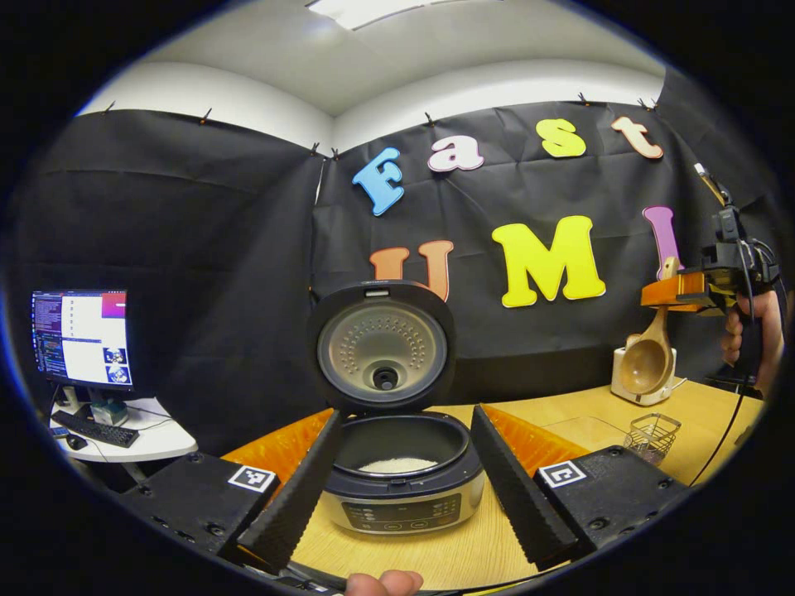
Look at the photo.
Please work out how wide the lid @ 379,324 is. I need it in inches. Just the number.
=> 8.3
